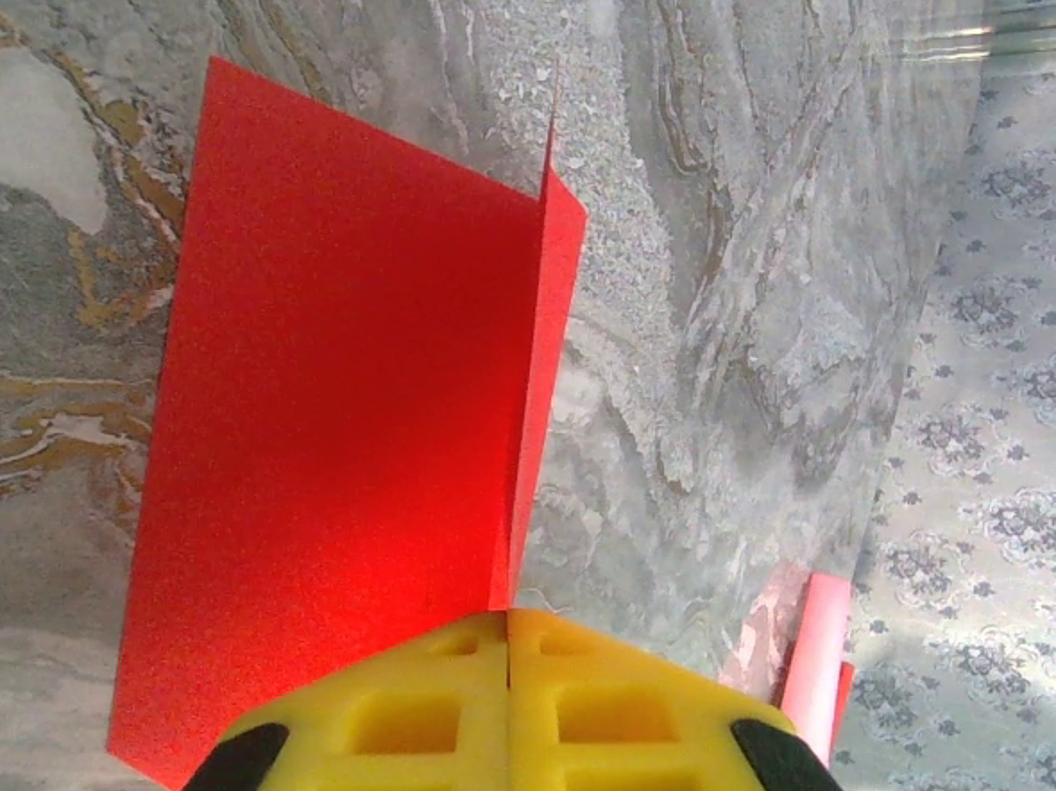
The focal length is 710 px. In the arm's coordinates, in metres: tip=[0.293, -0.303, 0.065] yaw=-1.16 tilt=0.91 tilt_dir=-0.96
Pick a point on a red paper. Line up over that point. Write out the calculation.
Red paper: at (373, 294)
Spot straight below the gripper: (332, 561)
Offset right in the picture ≈ 0.014 m
Offset up in the picture ≈ 0.041 m
Picture right, in the arm's axes = (cos(yaw), sin(yaw)) = (cos(-1.16), sin(-1.16)) = (0.399, -0.917)
Picture up, in the arm's axes = (-sin(yaw), cos(yaw)) = (0.917, 0.399)
Move = offset right × picture right + offset up × picture up = 0.014 × (0.399, -0.917) + 0.041 × (0.917, 0.399) = (0.043, 0.004) m
Target = tip + move = (0.293, -0.303) + (0.043, 0.004) = (0.336, -0.299) m
Length of the move = √(0.043² + 0.004²) = 0.043 m
Already lined up (within 0.02 m)? 0.043 ≥ 0.02, so no
